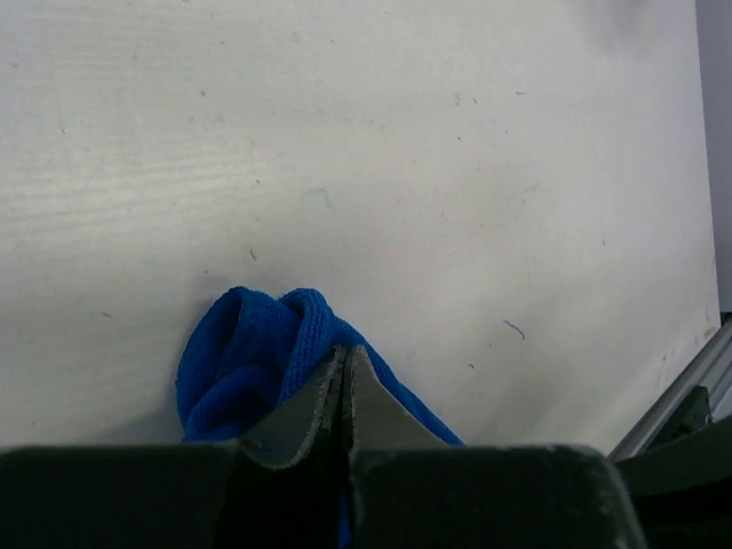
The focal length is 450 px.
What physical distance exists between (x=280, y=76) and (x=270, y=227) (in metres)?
0.058

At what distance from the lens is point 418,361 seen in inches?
8.41

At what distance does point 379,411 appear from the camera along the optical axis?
0.295ft

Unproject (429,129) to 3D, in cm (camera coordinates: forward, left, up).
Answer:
(22.1, -2.8, 7.4)

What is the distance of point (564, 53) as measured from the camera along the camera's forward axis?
0.309 meters

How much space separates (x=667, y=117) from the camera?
438mm

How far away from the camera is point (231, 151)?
15.6 centimetres

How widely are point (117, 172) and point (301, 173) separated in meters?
0.065

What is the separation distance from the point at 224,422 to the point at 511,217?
7.84 inches

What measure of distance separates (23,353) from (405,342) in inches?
5.57

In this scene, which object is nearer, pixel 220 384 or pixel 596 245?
pixel 220 384

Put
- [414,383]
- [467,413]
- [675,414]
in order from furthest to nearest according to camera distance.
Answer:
[675,414] → [467,413] → [414,383]

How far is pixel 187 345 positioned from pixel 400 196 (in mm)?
114

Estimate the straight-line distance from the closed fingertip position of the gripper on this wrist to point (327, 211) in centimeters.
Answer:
6.3

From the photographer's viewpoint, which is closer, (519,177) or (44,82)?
(44,82)

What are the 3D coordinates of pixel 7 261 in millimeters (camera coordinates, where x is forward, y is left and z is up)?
(117, 97, 4)

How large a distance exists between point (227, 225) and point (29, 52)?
0.230 feet

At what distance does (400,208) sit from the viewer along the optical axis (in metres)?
0.208

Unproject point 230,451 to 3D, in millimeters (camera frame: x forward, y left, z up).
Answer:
(34, 11, -13)

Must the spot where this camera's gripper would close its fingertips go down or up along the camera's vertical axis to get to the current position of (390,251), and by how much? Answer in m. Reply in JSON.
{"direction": "up", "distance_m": 0.037}

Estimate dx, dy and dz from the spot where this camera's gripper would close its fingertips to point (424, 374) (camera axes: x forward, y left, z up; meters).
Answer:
(0.068, -0.033, -0.022)

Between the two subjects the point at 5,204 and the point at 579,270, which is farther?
the point at 579,270

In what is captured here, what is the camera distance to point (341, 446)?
75 mm

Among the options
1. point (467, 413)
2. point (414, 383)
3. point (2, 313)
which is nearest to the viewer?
point (2, 313)

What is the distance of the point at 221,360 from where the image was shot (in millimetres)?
142

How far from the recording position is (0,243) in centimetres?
11.6

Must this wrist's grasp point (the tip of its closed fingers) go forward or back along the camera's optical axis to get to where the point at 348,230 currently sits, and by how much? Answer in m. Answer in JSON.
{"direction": "forward", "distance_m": 0.040}
